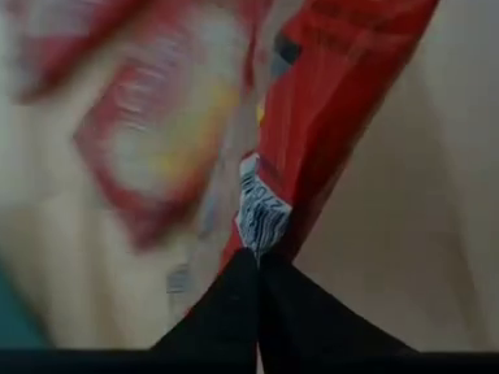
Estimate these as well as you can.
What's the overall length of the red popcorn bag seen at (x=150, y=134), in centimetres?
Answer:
Maybe 14 cm.
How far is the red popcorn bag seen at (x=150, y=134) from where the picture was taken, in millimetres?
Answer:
It's about 261 mm away.
